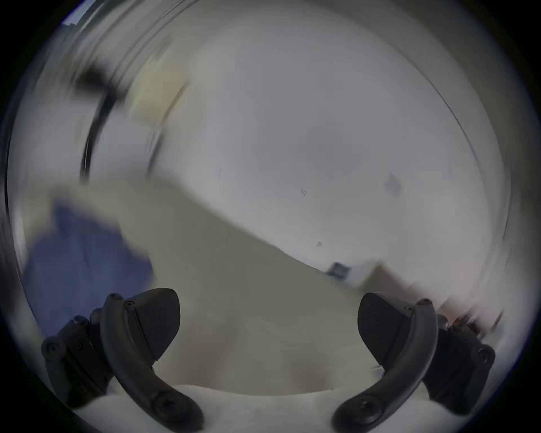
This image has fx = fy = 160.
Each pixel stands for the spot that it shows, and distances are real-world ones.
dist the point at x=332, y=337 to the point at x=258, y=288? Round it. -> approximately 38 centimeters
How much further away from here is the point at x=315, y=263 than the point at x=326, y=296? Round it. -> approximately 45 centimeters
distance camera the point at x=287, y=317
Round it. -> approximately 54 centimeters
what is distance between the point at x=308, y=318 and the point at x=329, y=230
Round it. -> approximately 78 centimeters
Which is closer to where the photo was taken from, the point at x=332, y=337 or the point at x=329, y=230? -> the point at x=332, y=337
Is the point at x=258, y=288 more distant from the camera than 90 centimeters? Write 1 for yes and 0 for no. -> 0
Find the depth of the point at x=308, y=318. Round it. -> approximately 57 centimeters
